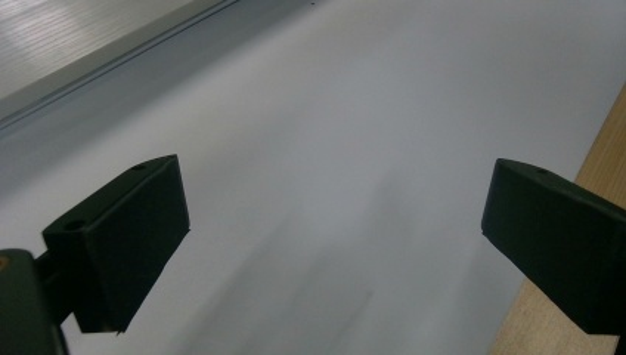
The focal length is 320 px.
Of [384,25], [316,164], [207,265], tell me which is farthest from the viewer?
[384,25]

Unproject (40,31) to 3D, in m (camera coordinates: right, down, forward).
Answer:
(-0.160, -0.085, 0.186)

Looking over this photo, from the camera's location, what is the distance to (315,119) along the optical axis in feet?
0.58

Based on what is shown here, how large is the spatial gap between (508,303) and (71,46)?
10.02 inches

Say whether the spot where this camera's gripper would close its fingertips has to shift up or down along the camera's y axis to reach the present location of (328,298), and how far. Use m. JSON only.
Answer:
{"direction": "down", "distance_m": 0.045}

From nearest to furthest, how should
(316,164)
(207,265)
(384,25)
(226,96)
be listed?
1. (207,265)
2. (316,164)
3. (226,96)
4. (384,25)

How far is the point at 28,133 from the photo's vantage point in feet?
0.54

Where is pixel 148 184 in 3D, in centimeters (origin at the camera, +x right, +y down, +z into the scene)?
(-4.0, 0.2, 7.7)

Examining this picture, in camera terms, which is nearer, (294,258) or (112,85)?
(294,258)

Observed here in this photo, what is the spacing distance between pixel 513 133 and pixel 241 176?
148 mm

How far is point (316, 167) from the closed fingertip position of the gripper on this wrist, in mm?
49

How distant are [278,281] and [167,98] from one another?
123mm

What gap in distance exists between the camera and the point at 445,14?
0.24m

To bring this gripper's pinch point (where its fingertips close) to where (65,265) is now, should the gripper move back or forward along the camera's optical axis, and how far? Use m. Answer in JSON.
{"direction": "back", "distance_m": 0.050}

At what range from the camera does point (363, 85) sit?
19.2 cm

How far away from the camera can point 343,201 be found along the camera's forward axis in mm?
150

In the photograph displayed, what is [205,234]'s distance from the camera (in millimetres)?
139

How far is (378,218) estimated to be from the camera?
0.15 meters

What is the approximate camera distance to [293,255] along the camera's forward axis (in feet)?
0.44

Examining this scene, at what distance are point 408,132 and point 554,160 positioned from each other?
77mm

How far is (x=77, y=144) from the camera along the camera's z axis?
163 mm

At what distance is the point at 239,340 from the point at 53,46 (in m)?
0.19

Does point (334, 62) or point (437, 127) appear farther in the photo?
point (334, 62)

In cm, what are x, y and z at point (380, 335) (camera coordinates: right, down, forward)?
(2.5, 5.9, 12.0)

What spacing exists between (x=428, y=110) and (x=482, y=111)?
0.03 metres

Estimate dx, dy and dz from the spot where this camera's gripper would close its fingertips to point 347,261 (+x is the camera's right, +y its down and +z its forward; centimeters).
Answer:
(0.5, 3.3, 2.3)

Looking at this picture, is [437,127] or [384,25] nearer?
[437,127]
